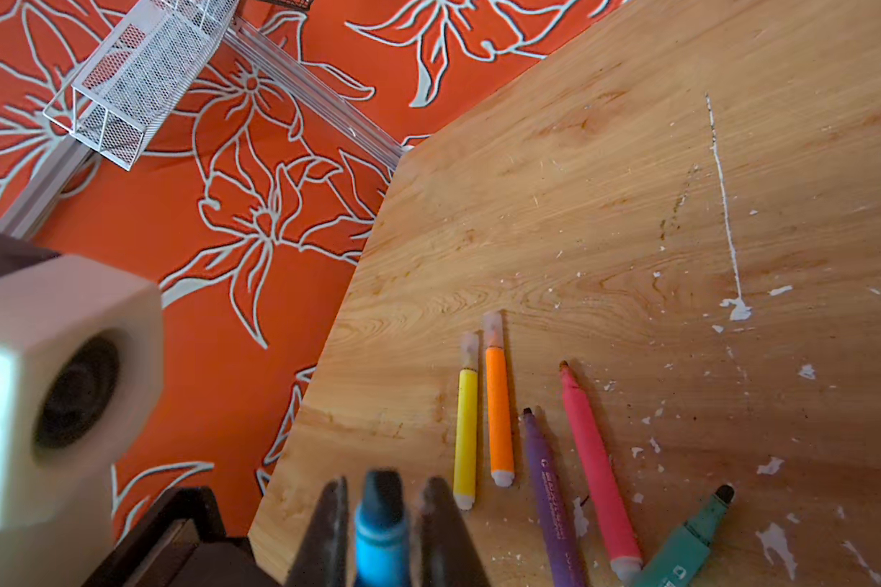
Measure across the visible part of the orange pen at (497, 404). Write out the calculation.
Real size ≈ 14.0 cm
Opposite edges: (492, 312), (503, 486)
Size in pixels = √((503 - 492)² + (486 - 312)²) = 174 px
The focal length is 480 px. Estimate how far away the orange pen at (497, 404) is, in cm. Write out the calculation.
Depth = focal length · real size / size in pixels = 480 · 14.0 / 174 = 38.6 cm
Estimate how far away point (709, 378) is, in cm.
25.8
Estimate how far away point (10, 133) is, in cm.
62.6
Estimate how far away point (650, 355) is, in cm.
29.3
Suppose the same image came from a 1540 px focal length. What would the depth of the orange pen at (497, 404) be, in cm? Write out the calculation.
Depth = focal length · real size / size in pixels = 1540 · 14.0 / 174 = 123.9 cm
